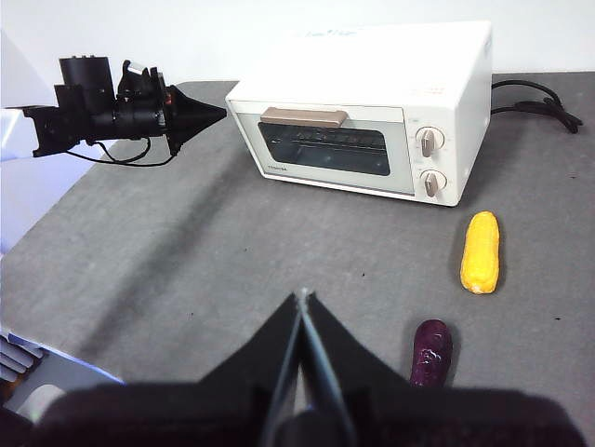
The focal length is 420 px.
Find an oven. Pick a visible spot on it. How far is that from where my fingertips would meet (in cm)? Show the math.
Where the fingertips would meet: pixel (304, 303), depth ~ 13.4 cm
Oven: pixel (373, 112), depth ~ 55.5 cm
Forward = object depth - fingertip depth = 55.5 - 13.4 = 42.1 cm
Right of the fingertips ~ 9.0 cm
Down from the fingertips ~ -17.1 cm
Straight-line distance = sqrt(forward**2 + right**2 + down**2) = sqrt(42.1**2 + 9.0**2 + (-17.1)**2) = 46.3 cm
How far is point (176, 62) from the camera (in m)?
1.179
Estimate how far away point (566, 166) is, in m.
0.650
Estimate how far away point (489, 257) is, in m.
0.540
